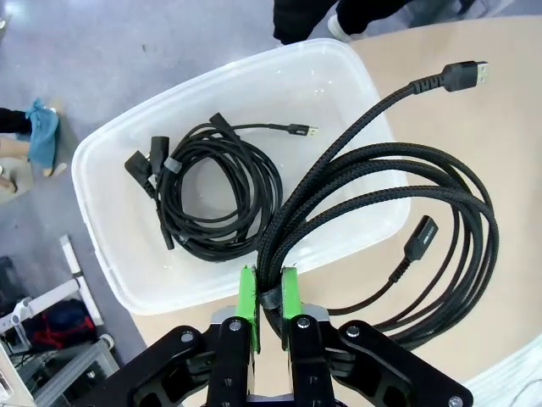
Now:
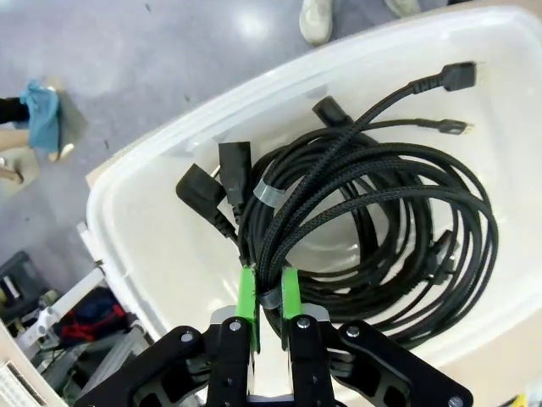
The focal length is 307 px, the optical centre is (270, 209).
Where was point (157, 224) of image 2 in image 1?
[111, 183]
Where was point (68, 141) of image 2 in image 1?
[62, 160]
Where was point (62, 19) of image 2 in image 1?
[70, 48]
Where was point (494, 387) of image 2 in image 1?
hidden
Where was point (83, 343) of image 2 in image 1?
[51, 350]
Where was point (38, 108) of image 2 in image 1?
[40, 125]
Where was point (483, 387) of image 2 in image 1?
hidden
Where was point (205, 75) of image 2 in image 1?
hidden
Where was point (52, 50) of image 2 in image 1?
[58, 75]
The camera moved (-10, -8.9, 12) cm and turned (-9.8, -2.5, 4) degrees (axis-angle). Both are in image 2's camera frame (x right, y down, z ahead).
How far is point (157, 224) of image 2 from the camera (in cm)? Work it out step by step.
In image 1: (111, 183)
Lens distortion: too large to triangulate
Depth by eye: about 22.3 cm
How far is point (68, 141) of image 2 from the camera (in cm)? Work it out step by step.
In image 1: (62, 160)
Lens distortion: too large to triangulate
Depth by eye: about 119.8 cm
